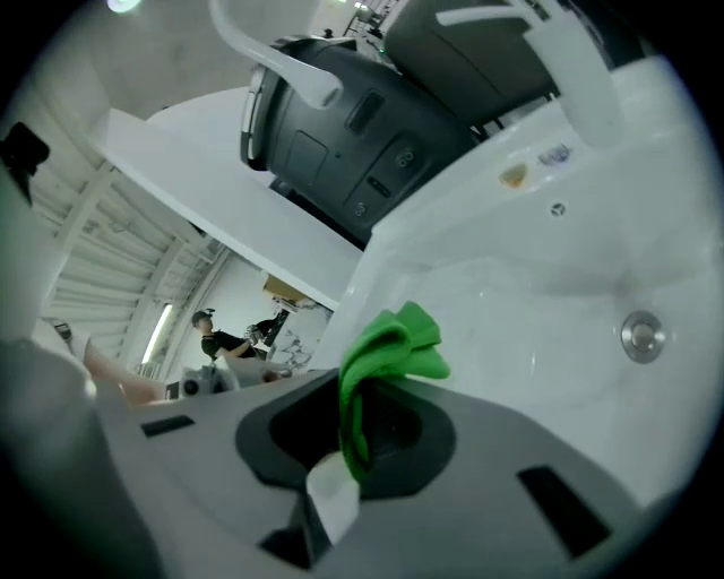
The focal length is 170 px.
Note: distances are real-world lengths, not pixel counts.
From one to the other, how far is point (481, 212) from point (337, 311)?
0.298 meters

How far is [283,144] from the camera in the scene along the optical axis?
43.7 centimetres

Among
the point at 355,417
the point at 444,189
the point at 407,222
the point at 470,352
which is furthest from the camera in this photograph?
the point at 407,222

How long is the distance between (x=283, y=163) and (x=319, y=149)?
16.2cm

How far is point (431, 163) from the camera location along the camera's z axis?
1.240 feet

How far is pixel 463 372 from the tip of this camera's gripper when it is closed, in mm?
132

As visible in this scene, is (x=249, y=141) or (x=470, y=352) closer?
(x=470, y=352)

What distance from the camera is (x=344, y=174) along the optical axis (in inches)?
18.97

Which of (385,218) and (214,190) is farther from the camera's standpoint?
(214,190)

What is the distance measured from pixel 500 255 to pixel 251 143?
0.710m

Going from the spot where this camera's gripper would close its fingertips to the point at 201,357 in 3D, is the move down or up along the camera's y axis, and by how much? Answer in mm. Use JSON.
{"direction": "down", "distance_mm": 1081}

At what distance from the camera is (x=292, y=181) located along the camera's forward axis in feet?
1.859

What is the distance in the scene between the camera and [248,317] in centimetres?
278.7

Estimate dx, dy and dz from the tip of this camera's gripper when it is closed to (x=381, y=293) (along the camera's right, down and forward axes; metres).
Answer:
(0.063, -0.041, 0.226)

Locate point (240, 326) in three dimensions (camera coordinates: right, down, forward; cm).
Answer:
(-203.8, 70.3, 272.0)

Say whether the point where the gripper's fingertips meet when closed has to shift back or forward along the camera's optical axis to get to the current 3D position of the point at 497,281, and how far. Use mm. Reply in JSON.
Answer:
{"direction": "forward", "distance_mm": 59}

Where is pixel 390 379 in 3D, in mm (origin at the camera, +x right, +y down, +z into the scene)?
(21, 53, 89)

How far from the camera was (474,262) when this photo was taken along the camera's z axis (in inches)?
8.13

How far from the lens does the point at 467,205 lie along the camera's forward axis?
195 millimetres

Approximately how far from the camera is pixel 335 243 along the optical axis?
0.634 metres

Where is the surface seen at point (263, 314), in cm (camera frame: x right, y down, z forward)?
(-164.1, 50.1, 287.5)

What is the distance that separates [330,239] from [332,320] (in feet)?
1.259

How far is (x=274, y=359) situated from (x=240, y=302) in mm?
2663

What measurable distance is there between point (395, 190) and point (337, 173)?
0.190m

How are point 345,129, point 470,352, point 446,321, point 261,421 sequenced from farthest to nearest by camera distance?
point 345,129 > point 446,321 > point 470,352 > point 261,421

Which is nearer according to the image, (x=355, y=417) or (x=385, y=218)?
(x=355, y=417)

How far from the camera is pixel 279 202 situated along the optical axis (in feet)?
1.843
